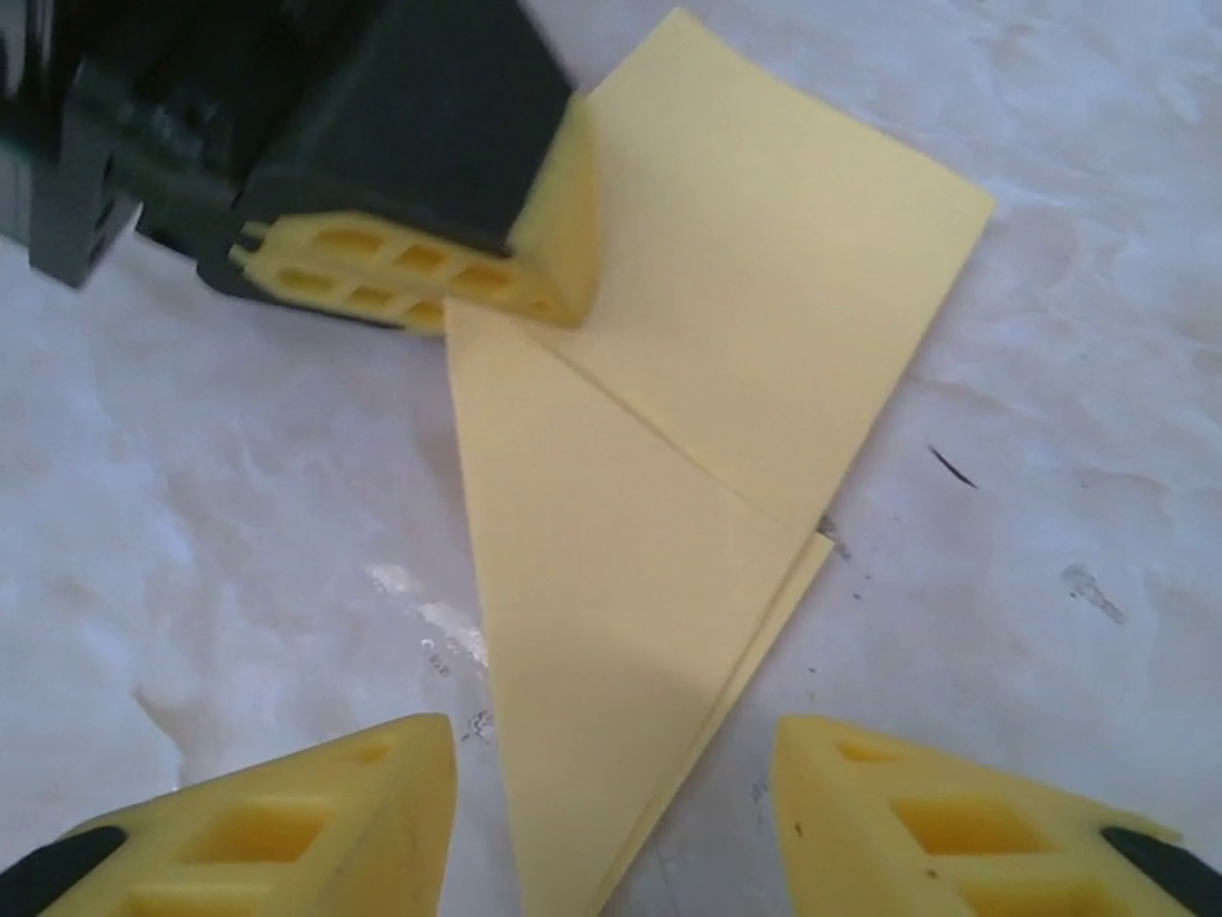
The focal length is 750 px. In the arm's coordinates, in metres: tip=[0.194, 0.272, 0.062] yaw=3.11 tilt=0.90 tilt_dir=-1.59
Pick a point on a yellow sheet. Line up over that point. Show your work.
Yellow sheet: pixel (659, 449)
Spot straight below the gripper: (621, 776)
Offset right in the picture ≈ 0.009 m
Offset up in the picture ≈ 0.065 m
Picture right, in the arm's axes = (cos(yaw), sin(yaw)) = (cos(3.11), sin(3.11)) = (-1.000, 0.032)
Picture up, in the arm's axes = (-sin(yaw), cos(yaw)) = (-0.032, -1.000)
Move = offset right * picture right + offset up * picture up = 0.009 * (-1.000, 0.032) + 0.065 * (-0.032, -1.000) = (-0.011, -0.065) m
Goal = tip + move = (0.194, 0.272) + (-0.011, -0.065) = (0.183, 0.207) m
Distance to move = sqrt((-0.011)^2 + (-0.065)^2) = 0.066 m
Lined up already (within 0.02 m)? 0.066 >= 0.02, so no
